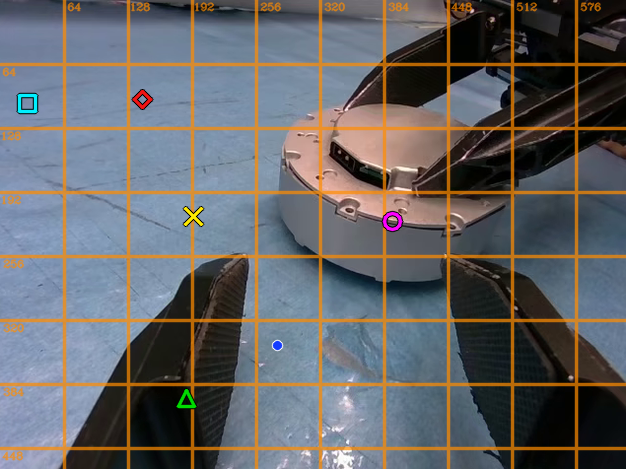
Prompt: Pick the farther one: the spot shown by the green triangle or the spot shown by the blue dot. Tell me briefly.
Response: The spot shown by the blue dot sits farther back.

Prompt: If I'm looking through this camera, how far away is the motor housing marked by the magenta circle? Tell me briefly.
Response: About 0.125 m from the camera.

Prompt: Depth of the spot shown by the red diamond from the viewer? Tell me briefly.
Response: Roughly 0.259 m.

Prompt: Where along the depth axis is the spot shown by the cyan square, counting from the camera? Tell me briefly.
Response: Looks like 0.224 m.

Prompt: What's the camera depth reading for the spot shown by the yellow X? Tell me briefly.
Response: Its depth is about 0.164 m.

